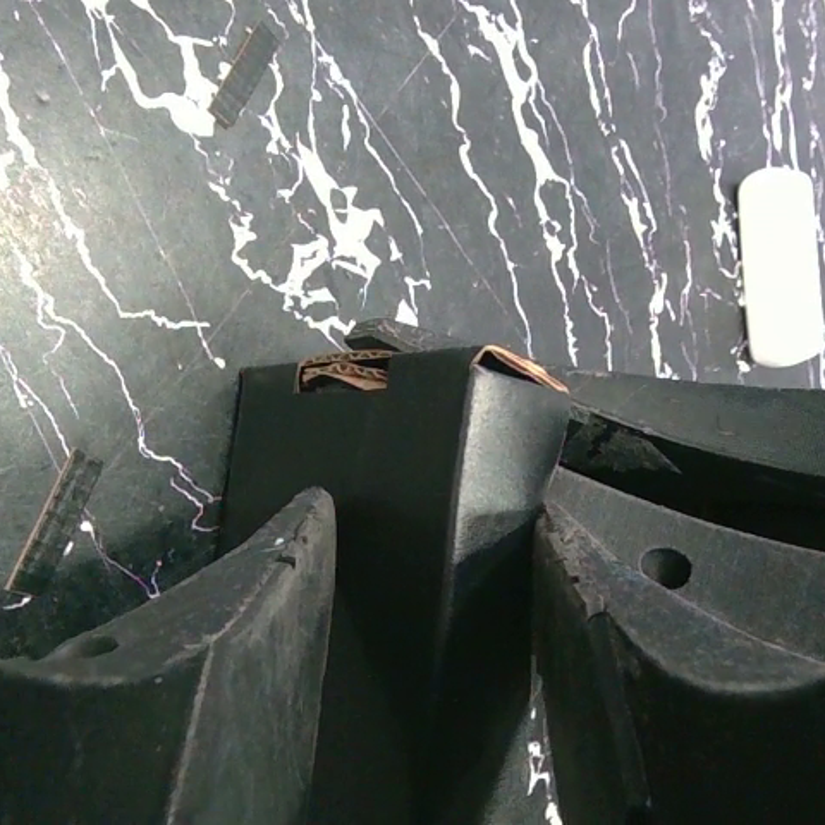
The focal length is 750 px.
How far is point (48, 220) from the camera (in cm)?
15.0
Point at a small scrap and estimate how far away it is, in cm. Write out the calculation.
Location: (59, 516)
Edge pixels: (23, 594), (88, 459)
Apparent size = √((88 − 23)² + (594 − 459)²) = 150 px
Physical size ≈ 2.9 cm
Distance = focal length × physical size ÷ apparent size = 750 × 2.9 ÷ 150 = 14.5 cm
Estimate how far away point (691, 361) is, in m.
0.362
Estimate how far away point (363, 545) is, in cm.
13.9
